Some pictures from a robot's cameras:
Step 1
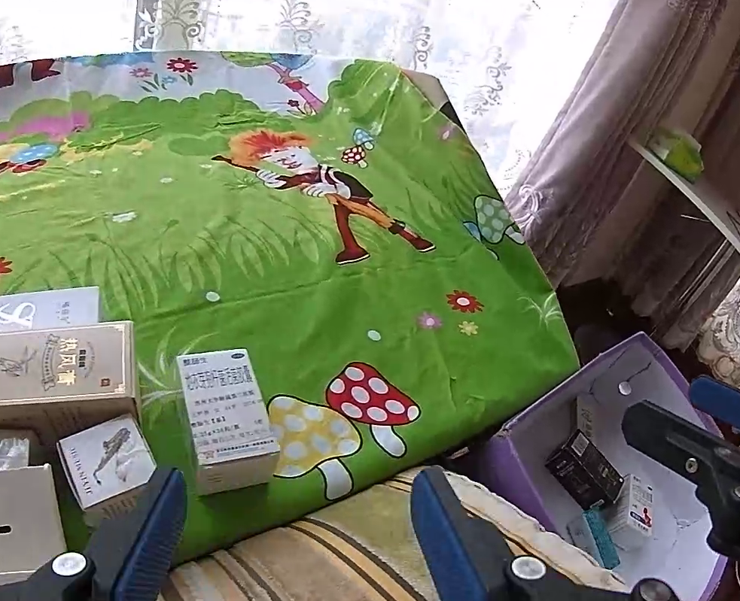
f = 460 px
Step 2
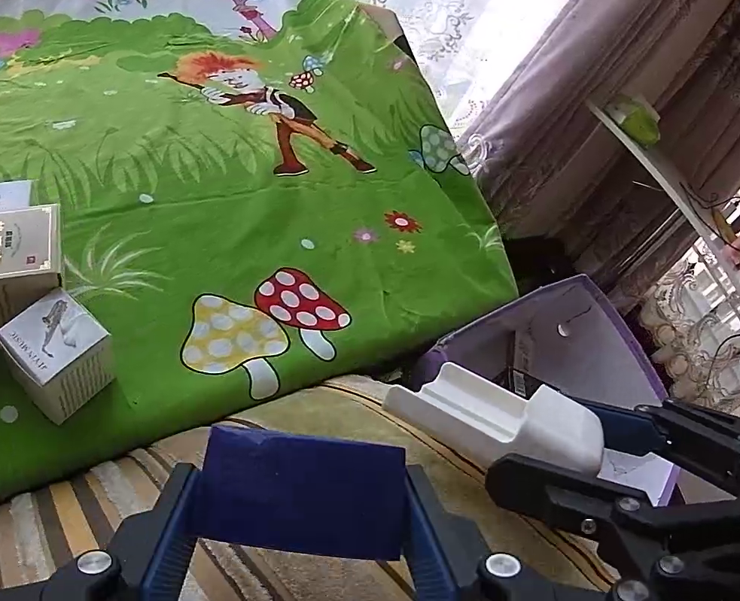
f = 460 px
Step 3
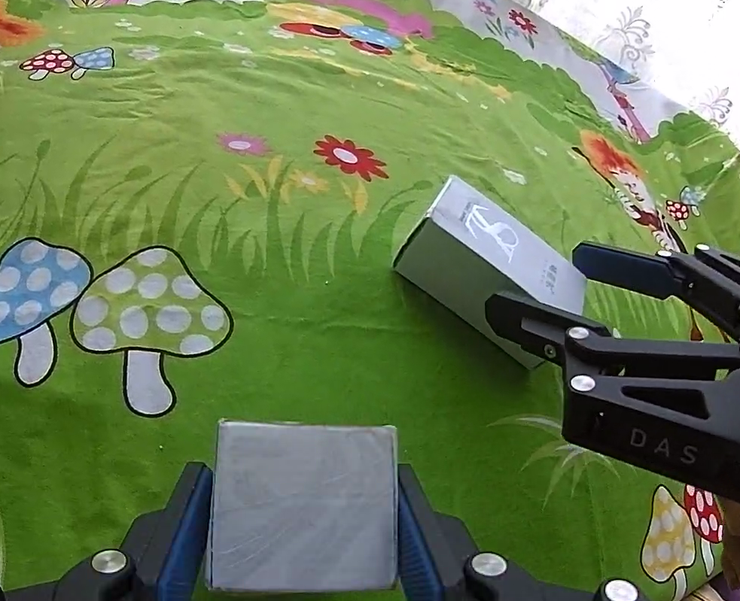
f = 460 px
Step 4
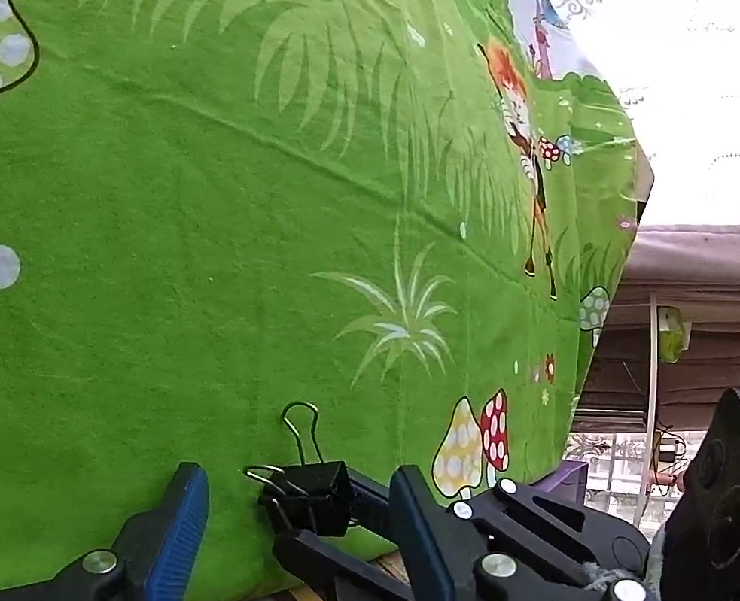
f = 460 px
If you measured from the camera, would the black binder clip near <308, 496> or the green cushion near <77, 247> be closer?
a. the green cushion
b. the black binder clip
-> a
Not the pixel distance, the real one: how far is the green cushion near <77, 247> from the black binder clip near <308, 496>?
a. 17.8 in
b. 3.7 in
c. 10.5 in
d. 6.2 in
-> b
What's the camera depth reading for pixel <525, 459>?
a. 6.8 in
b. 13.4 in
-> b
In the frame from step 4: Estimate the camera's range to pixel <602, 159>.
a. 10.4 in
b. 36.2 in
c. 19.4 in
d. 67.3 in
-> c
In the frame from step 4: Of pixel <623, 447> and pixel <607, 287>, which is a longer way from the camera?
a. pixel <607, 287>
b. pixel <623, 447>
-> b
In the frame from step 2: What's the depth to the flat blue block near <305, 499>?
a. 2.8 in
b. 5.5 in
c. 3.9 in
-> c
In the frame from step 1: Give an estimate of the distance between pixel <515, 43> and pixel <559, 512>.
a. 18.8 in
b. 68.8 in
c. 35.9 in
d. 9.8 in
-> c
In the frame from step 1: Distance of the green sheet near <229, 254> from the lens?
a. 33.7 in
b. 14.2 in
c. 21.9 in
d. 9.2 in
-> b
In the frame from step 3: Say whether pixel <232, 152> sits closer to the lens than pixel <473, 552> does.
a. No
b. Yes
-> a
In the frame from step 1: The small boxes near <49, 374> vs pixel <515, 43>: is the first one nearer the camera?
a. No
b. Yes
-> b
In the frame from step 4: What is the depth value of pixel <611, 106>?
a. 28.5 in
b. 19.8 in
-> b
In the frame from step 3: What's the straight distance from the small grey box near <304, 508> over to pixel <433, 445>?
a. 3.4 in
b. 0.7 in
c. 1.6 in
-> a
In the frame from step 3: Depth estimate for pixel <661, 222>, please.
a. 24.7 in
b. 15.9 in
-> b
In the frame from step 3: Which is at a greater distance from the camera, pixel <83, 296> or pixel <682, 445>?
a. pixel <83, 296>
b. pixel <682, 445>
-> a
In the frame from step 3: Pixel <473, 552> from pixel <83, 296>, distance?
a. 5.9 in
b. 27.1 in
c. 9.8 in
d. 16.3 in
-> a
